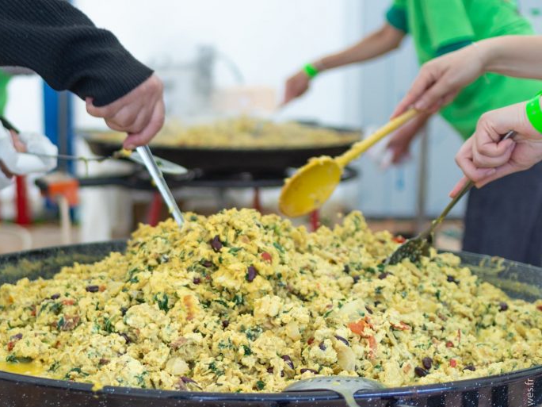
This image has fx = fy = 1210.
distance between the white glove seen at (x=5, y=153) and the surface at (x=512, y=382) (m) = 0.89
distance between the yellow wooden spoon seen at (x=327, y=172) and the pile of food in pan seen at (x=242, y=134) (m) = 1.22
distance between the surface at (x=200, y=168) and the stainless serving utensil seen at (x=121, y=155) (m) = 0.74
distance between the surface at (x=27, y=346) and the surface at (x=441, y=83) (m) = 0.91
